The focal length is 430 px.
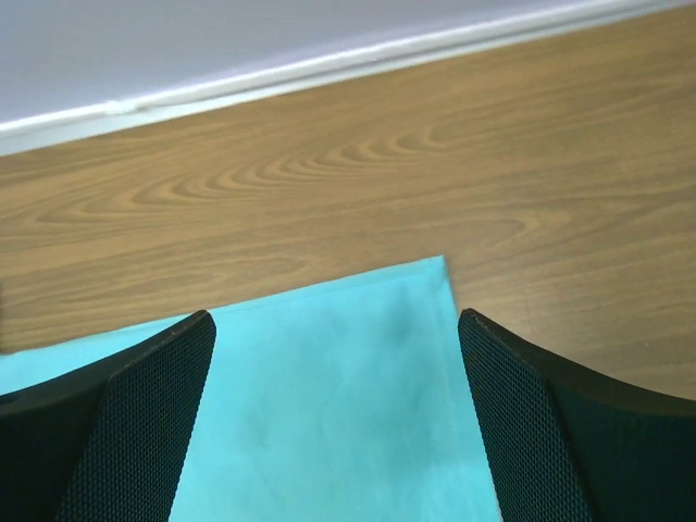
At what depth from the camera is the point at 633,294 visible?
10.33 inches

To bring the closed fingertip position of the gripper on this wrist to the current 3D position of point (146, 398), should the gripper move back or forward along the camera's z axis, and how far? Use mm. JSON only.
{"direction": "back", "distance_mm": 48}

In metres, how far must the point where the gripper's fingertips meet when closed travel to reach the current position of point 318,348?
0.149

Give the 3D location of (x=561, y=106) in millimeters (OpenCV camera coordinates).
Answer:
(145, -108, 292)

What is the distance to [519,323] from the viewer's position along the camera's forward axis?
0.271 m

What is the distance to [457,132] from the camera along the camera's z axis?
0.301 meters

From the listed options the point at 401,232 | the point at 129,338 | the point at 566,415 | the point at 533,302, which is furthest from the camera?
the point at 129,338

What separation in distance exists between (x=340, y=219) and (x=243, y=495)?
199 mm

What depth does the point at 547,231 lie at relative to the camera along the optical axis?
278 mm

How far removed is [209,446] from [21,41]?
1.027ft

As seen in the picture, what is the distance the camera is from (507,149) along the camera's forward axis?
29.3cm

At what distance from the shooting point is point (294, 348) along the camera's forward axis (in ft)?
0.966

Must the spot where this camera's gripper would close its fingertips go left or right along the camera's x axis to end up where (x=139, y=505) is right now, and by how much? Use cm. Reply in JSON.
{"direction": "left", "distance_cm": 4.3}

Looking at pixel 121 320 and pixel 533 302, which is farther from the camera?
pixel 121 320

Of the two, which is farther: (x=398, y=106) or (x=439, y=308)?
(x=398, y=106)

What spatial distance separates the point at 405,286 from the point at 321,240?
0.068 meters

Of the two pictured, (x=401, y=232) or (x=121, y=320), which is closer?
(x=401, y=232)

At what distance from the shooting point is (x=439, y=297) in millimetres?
283

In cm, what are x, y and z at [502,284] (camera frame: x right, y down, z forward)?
(9.9, 1.4, 27.8)

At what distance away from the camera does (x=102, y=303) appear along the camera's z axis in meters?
0.328

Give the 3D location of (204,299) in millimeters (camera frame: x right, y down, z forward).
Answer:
(-107, 27, 313)

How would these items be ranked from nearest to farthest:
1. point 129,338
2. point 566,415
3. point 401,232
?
point 566,415 < point 401,232 < point 129,338

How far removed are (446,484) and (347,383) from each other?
8.7cm

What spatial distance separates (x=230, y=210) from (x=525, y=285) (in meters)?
0.217

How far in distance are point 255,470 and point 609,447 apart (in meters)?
0.268

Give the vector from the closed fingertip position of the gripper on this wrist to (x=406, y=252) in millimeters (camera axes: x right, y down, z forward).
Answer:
(44, -27, 144)

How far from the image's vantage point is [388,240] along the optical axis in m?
0.296
